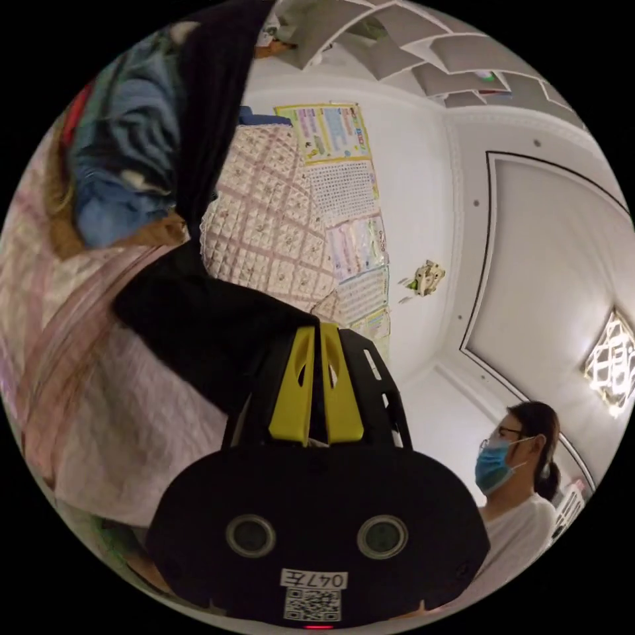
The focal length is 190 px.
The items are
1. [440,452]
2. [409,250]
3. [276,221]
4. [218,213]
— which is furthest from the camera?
[440,452]

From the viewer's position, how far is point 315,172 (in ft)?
4.279

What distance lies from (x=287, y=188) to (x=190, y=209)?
78.8cm

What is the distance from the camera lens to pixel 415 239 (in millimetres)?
2142

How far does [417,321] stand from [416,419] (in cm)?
217.8

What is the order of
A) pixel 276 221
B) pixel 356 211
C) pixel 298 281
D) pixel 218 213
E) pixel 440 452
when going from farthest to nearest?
pixel 440 452
pixel 356 211
pixel 298 281
pixel 276 221
pixel 218 213

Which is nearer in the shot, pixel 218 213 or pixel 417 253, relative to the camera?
pixel 218 213

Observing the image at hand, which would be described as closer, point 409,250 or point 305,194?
point 305,194

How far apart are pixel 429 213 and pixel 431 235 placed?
12.99 inches

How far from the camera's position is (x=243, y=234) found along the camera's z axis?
780 mm

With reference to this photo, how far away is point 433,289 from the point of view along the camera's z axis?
276.7 centimetres

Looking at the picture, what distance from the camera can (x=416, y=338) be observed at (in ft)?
11.242

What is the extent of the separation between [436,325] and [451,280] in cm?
101.1

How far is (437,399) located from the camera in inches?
144.12

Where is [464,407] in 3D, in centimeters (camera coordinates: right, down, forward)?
(341.3, 196.2, 330.8)

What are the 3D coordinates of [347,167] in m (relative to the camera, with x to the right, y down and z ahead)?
(0.267, -1.456, 1.374)

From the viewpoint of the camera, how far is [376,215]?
5.732 feet

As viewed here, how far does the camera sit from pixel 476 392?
10.951 ft

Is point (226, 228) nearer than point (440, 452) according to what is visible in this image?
Yes

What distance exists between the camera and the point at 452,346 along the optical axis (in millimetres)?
3915

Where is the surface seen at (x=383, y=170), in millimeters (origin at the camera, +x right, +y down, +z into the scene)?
(686, -1615, 1504)

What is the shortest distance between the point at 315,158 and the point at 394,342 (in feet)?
9.584

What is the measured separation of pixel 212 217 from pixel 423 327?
368.3 cm
